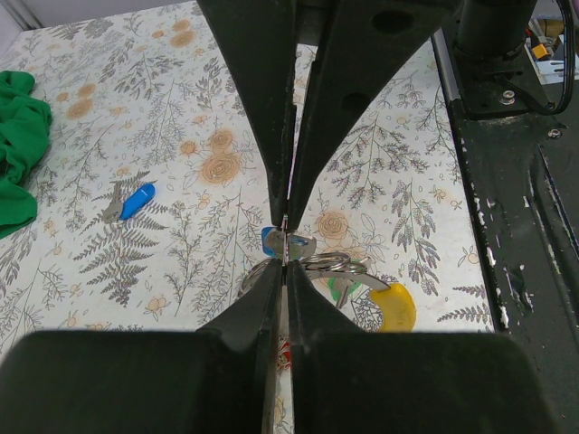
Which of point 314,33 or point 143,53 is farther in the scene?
point 143,53

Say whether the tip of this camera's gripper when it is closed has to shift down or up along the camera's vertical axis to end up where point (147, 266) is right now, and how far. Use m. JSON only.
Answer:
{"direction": "down", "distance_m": 0.023}

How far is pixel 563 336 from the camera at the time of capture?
0.760ft

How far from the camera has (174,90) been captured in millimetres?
462

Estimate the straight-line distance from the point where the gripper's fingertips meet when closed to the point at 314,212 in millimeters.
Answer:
176

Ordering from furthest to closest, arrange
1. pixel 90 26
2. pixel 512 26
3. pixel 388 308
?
pixel 90 26
pixel 512 26
pixel 388 308

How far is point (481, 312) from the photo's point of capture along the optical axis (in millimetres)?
250

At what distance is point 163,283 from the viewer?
0.314m

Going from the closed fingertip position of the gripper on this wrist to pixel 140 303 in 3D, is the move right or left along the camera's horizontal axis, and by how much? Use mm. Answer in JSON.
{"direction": "left", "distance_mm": 129}

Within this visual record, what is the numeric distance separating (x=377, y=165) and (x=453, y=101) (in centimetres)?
11.0

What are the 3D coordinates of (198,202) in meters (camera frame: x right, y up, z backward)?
(-0.094, 0.020, -0.355)

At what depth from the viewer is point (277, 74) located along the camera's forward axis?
0.295 ft

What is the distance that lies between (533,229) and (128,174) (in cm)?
39.7

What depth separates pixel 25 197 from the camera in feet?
1.307

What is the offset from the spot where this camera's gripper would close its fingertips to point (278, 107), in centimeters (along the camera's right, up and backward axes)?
(0.0, 5.2, 4.8)

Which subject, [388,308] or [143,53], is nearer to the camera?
[388,308]

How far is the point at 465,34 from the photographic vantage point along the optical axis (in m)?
0.358

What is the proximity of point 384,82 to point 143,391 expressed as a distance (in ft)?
0.280

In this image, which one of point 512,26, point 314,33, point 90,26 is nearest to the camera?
point 314,33

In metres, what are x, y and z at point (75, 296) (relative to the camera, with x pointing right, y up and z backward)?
(-0.202, -0.070, -0.326)

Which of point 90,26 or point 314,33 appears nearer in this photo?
point 314,33

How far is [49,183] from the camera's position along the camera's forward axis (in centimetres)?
41.5

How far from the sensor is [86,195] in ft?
1.287

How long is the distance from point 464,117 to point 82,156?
1.428ft

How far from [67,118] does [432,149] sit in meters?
0.471

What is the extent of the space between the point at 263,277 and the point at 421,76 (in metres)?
0.354

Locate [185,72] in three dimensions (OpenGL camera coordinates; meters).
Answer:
(-0.146, 0.204, -0.478)
